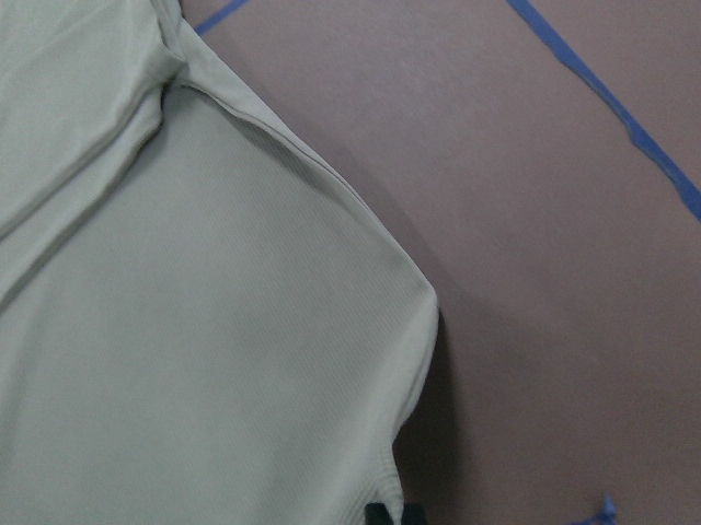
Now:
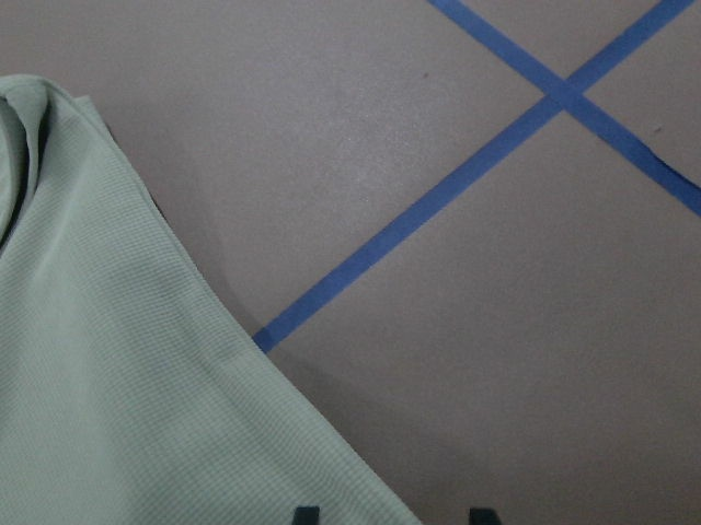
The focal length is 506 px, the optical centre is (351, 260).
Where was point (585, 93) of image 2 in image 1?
out of view
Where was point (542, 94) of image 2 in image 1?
out of view
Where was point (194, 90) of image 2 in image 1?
out of view
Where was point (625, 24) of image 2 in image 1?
out of view
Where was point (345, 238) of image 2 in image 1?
out of view
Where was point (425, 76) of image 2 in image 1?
out of view
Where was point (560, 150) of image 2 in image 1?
out of view
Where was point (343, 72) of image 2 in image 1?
out of view
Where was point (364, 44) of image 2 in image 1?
out of view
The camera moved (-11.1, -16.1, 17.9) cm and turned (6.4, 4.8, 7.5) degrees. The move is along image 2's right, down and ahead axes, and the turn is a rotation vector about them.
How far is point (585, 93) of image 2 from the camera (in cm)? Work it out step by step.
Same point in image 1: out of view, so can't triangulate
Depth ≈ 21.5 cm
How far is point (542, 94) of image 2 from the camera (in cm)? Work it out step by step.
Same point in image 1: out of view, so can't triangulate
Depth ≈ 22.0 cm
